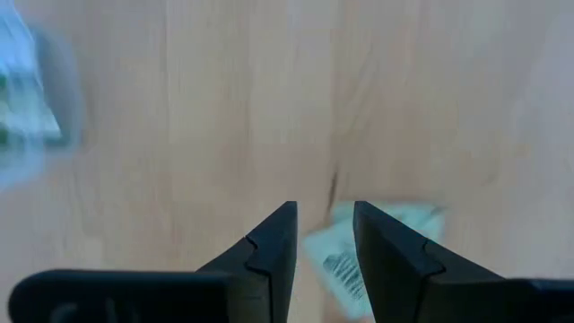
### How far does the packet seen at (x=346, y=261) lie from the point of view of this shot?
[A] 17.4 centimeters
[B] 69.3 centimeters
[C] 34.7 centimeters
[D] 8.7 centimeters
[A]

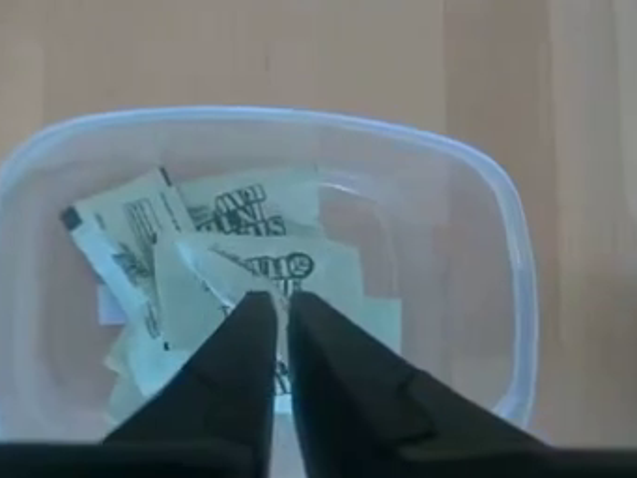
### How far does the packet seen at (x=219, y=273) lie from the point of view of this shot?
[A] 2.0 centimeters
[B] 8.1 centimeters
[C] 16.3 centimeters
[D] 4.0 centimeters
[C]

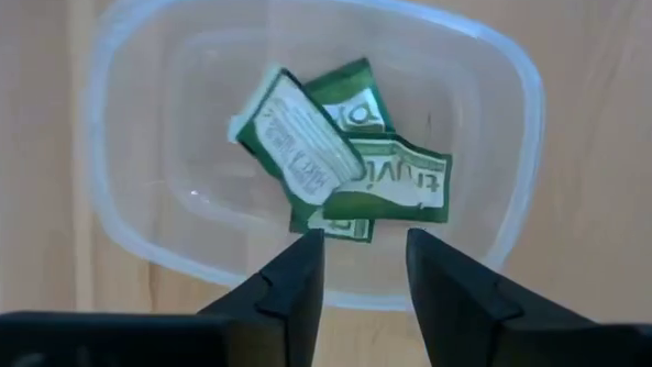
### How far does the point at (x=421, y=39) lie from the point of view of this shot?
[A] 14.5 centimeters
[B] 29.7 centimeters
[A]

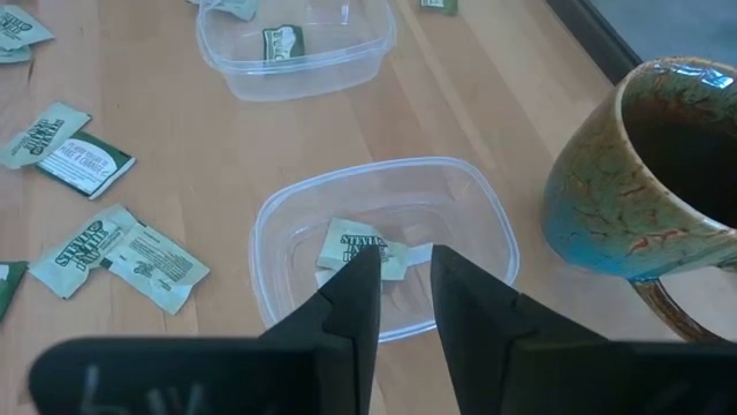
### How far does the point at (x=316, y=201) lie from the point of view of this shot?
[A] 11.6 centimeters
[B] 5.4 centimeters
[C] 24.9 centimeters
[C]

